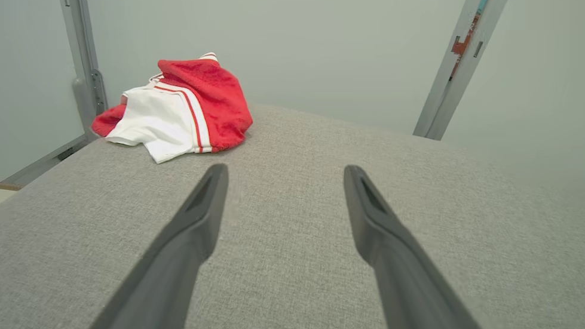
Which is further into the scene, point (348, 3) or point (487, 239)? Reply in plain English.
Looks like point (348, 3).
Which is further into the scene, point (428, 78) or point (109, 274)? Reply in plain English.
Looks like point (428, 78).
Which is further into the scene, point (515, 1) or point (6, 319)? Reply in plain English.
Looks like point (515, 1).
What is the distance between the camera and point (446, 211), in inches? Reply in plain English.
12.1 inches from the camera.
